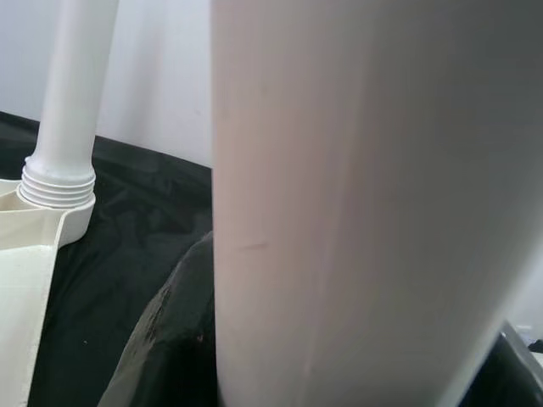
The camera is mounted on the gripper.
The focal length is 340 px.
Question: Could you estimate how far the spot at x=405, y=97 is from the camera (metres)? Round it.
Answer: 0.05 m, roughly.

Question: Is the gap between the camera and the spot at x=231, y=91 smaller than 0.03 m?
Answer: No

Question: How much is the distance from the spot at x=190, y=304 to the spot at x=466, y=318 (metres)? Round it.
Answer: They're about 0.05 m apart.

